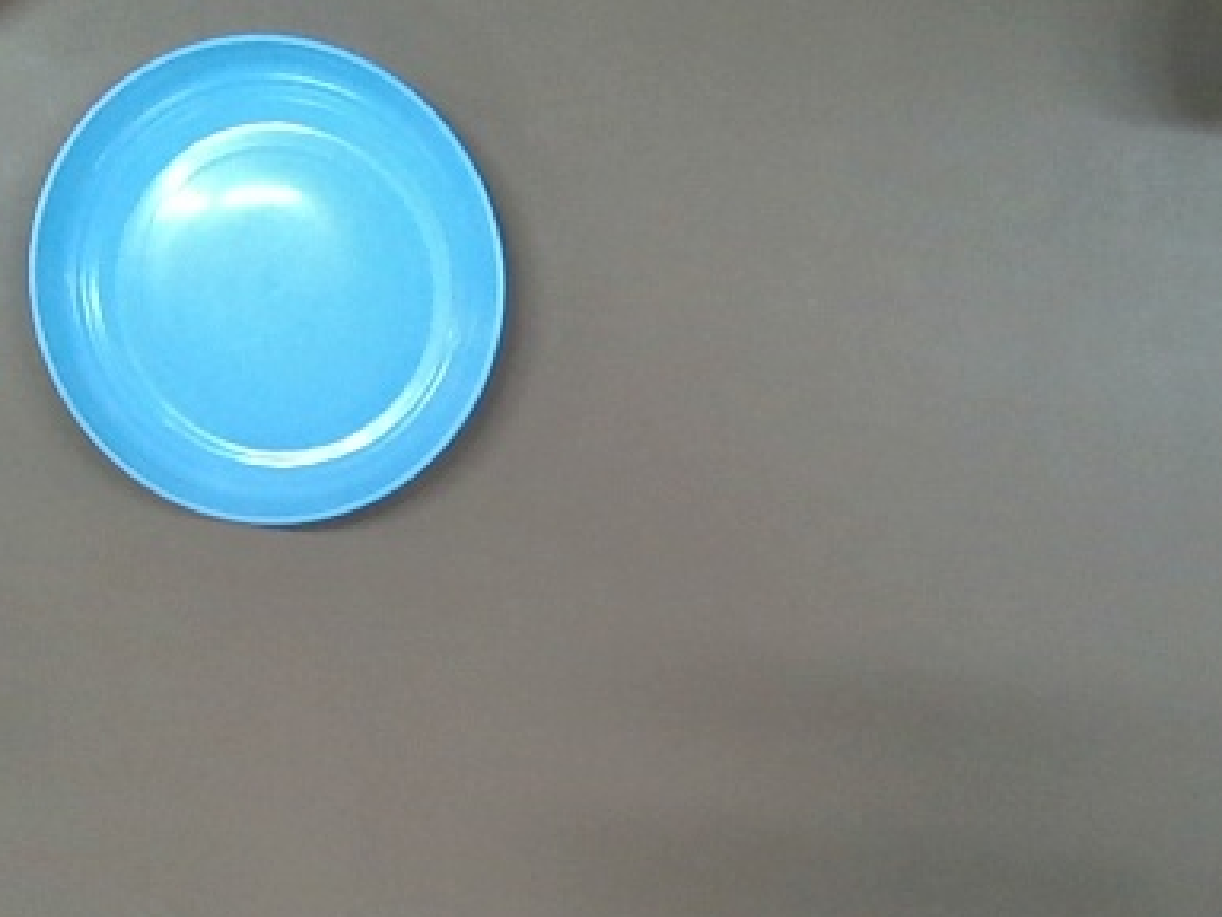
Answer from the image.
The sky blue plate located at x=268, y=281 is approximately 20.2 cm in width.
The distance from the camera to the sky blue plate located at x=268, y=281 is 53.3 cm.
